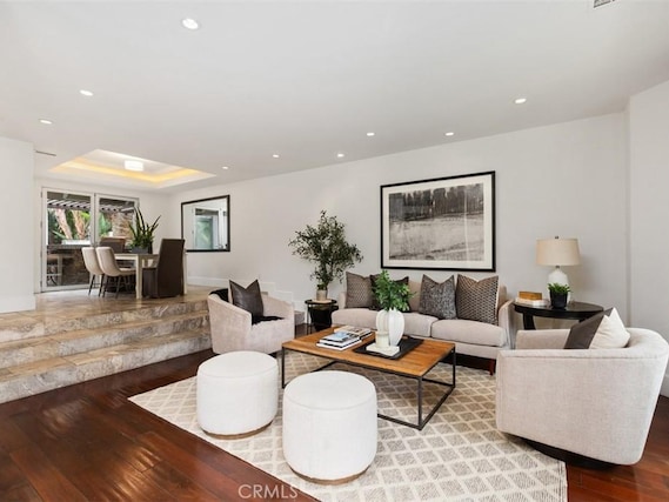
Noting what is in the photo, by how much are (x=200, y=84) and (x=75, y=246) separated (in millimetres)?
6057

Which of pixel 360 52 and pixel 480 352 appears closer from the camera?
pixel 360 52

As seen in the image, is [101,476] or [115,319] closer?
[101,476]

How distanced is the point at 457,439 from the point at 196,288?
20.7 feet

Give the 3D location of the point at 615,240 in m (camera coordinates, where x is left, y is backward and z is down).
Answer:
(-3.01, -3.61, -0.11)

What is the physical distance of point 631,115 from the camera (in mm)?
3175

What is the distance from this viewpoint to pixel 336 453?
6.26 ft

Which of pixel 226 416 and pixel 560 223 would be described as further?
pixel 560 223

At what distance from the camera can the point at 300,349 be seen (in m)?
3.00

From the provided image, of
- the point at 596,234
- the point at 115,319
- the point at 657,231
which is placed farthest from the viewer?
the point at 115,319

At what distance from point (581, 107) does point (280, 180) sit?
466 centimetres

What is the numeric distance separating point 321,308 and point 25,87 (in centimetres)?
397

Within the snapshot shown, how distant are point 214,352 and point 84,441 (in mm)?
1847

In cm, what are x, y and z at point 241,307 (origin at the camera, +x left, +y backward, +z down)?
(110, -405, 67)

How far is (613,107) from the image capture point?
135 inches

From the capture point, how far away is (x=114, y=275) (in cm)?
573

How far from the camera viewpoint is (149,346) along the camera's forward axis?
402 cm

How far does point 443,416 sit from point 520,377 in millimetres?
785

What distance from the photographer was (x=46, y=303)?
17.3 ft

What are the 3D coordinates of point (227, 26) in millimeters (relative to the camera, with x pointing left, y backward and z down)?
(679, -2169, -1427)

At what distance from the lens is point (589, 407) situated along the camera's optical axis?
76.8 inches

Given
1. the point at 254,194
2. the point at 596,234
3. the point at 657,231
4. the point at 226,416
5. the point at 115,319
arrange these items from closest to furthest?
the point at 226,416
the point at 657,231
the point at 596,234
the point at 115,319
the point at 254,194

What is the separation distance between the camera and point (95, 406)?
2902 mm
